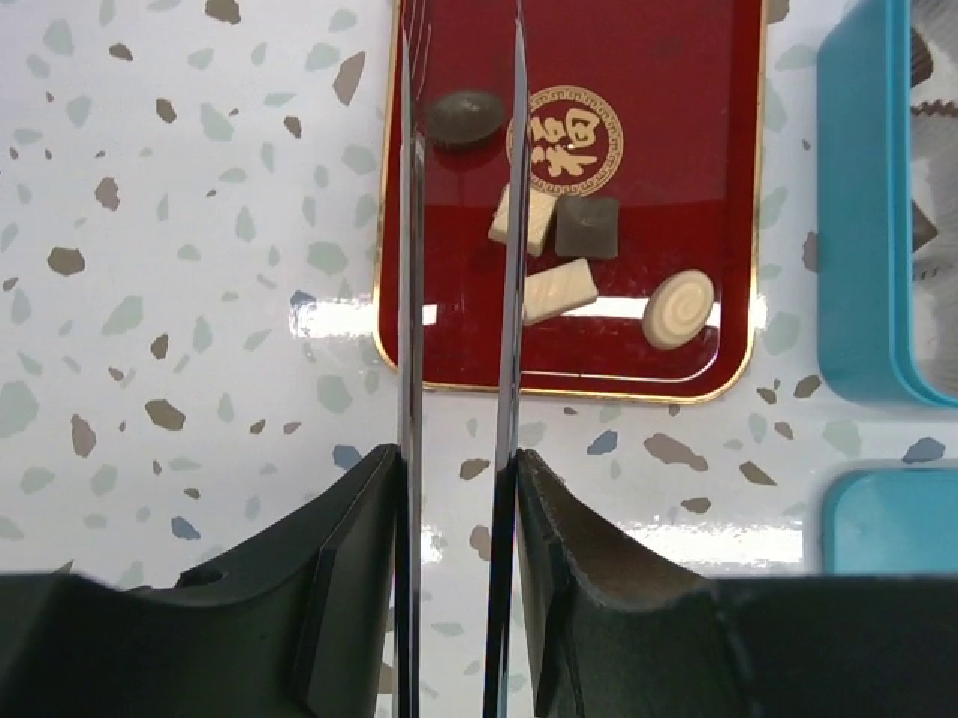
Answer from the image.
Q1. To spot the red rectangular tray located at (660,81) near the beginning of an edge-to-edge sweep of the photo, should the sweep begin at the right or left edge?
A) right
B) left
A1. A

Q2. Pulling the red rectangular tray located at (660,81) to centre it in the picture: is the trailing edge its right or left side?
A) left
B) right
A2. B

